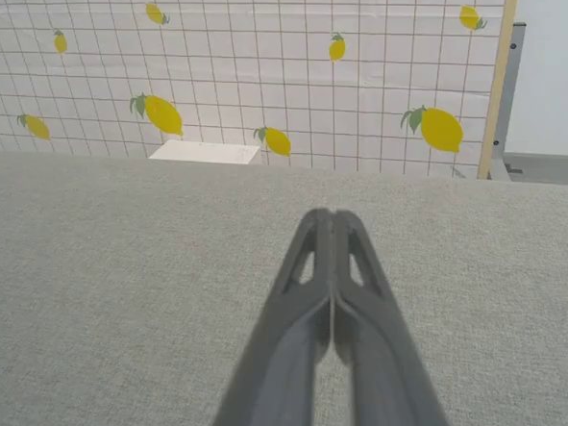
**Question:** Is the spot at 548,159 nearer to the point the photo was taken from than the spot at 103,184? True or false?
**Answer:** False.

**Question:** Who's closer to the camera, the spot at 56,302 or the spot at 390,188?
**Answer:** The spot at 56,302.

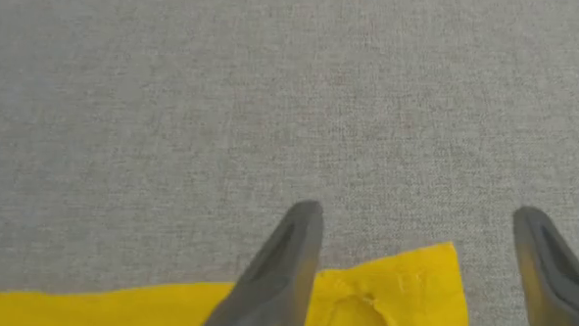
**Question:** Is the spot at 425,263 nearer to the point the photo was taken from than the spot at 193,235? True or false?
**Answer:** True.

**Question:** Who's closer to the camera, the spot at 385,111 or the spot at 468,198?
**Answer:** The spot at 468,198.

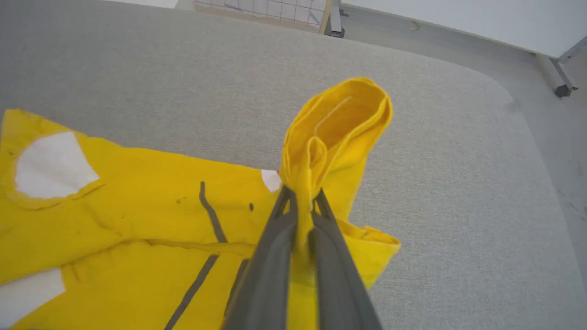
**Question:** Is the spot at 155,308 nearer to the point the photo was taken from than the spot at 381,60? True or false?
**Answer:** True.

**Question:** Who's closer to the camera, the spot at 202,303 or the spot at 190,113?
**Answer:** The spot at 202,303.

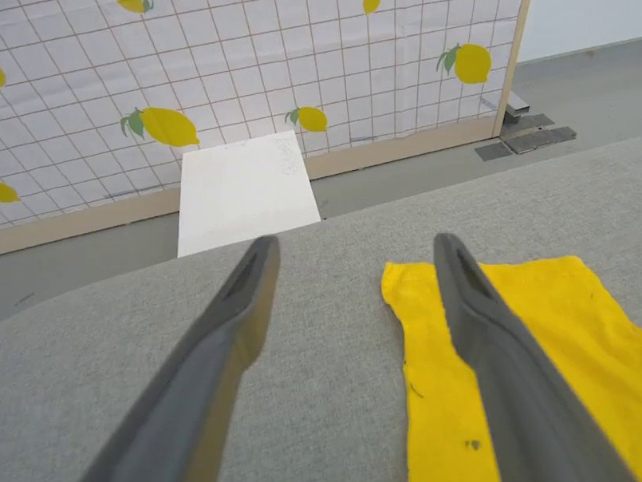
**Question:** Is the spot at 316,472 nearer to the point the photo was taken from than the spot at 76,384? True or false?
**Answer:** True.

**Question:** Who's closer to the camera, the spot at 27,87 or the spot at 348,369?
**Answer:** The spot at 348,369.

